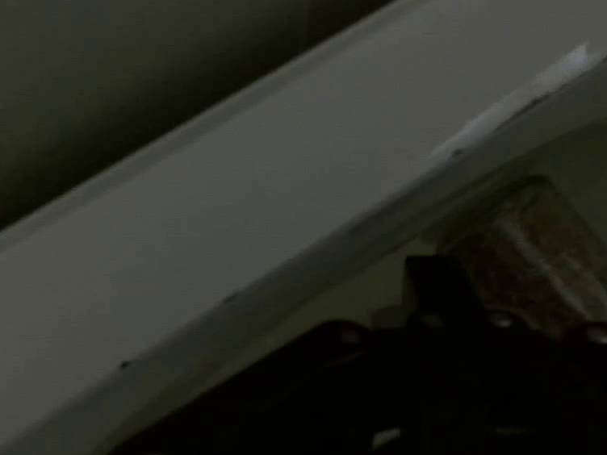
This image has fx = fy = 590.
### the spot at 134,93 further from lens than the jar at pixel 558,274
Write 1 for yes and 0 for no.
0

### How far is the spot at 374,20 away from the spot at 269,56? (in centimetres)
3.6

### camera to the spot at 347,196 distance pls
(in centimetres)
11.9

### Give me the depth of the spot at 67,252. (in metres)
0.118

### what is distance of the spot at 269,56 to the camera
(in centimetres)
15.6

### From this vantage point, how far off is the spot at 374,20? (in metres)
0.130

